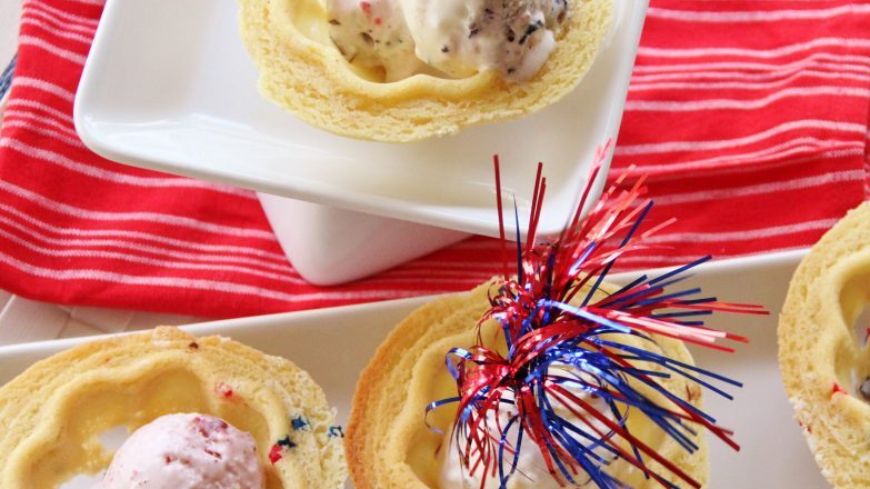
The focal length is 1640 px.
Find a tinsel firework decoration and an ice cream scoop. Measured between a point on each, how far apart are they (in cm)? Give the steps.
Tinsel firework decoration: pixel (583, 356), depth ≈ 38.1 cm
Ice cream scoop: pixel (525, 488), depth ≈ 40.4 cm
Offset across the image ≈ 3.6 cm
Depth offset = 40.4 − 38.1 = 2.3 cm
Distance = √(offset across the image² + depth offset²) = √(3.6² + 2.3²) = 4.3 cm
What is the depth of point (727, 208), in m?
0.50
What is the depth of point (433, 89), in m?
0.40
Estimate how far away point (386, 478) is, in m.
0.41
